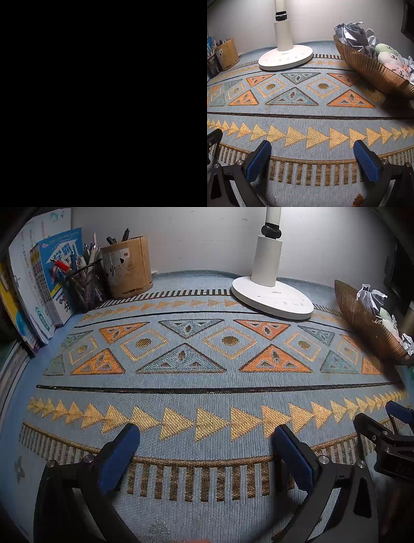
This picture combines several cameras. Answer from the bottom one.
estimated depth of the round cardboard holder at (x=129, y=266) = 207 mm
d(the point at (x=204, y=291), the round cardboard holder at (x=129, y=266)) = 150 mm
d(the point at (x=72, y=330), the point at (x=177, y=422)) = 272 mm
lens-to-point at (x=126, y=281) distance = 229 mm
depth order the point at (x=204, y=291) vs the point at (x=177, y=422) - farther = the point at (x=204, y=291)
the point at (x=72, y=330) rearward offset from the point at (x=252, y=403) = 80 mm
